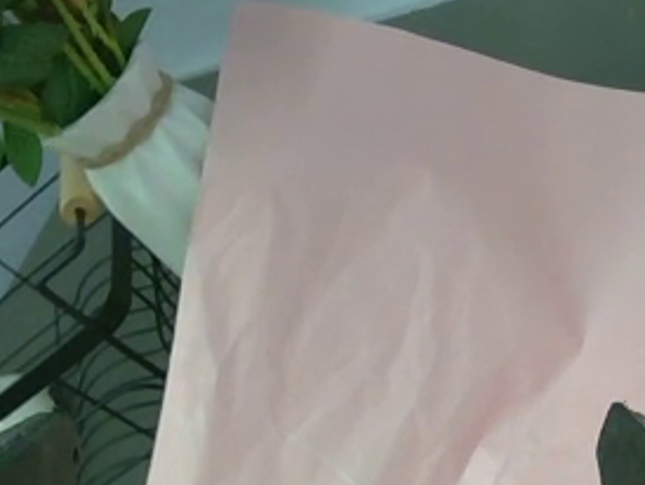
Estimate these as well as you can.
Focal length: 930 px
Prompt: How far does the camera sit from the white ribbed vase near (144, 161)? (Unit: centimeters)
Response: 44.9

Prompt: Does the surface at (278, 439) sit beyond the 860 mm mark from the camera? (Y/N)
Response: N

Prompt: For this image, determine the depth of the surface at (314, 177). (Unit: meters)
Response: 0.460

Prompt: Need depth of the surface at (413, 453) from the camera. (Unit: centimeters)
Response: 46.0

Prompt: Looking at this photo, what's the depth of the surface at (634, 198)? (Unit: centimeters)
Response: 50.7

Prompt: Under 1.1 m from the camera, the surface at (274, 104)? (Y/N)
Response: Y

